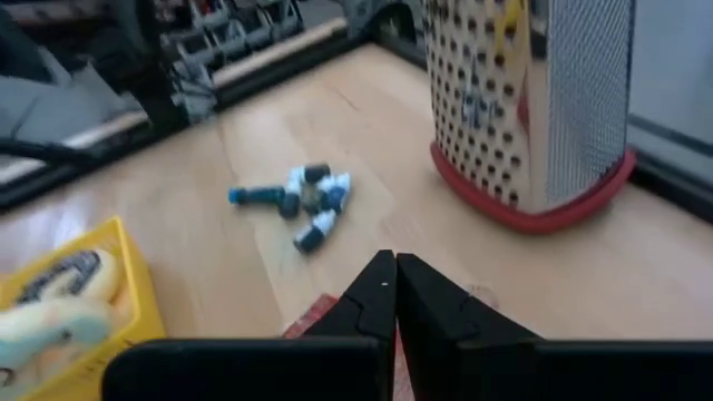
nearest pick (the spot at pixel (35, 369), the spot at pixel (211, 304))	spot at pixel (35, 369)
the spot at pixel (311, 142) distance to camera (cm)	45
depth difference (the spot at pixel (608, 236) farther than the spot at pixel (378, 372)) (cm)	23
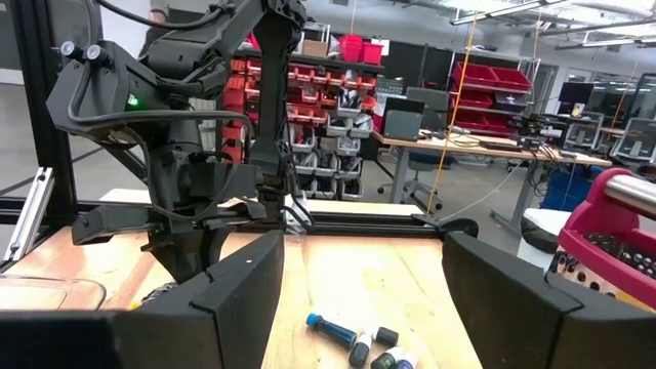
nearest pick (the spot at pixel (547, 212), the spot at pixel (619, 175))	spot at pixel (619, 175)
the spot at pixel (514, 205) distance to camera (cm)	317
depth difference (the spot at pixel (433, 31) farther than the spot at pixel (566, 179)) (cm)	189
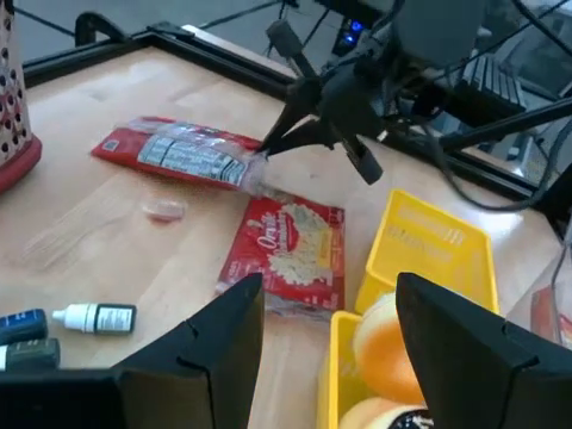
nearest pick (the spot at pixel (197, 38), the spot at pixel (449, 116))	spot at pixel (197, 38)
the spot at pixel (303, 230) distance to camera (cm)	38
